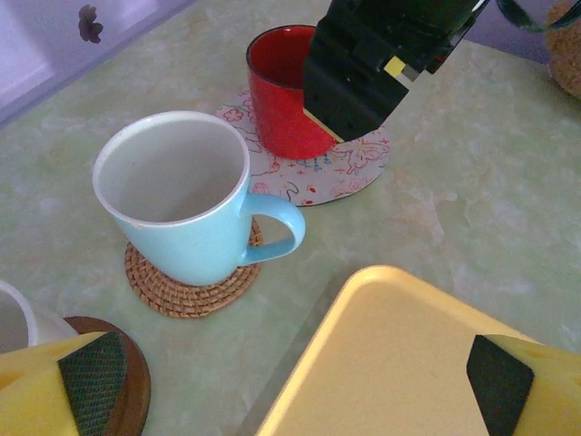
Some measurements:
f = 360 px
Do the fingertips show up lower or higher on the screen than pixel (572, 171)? lower
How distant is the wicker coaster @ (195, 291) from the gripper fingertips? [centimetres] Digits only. 18.4
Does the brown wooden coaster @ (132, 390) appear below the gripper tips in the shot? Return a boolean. true
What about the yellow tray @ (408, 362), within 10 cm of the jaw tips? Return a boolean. false
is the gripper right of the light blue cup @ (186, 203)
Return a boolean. true
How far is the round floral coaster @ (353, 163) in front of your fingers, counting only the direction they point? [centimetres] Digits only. 25.3
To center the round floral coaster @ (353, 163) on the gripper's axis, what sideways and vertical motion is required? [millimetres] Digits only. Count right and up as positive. (+54, -48)
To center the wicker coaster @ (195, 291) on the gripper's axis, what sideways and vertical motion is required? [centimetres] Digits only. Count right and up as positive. (-7.4, -10.3)
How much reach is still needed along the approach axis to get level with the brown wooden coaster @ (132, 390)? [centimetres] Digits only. 7.0
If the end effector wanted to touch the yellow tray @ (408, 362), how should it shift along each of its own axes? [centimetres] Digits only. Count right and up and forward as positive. (+7.7, -13.0, +9.5)
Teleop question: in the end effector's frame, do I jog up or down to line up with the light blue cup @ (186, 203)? down
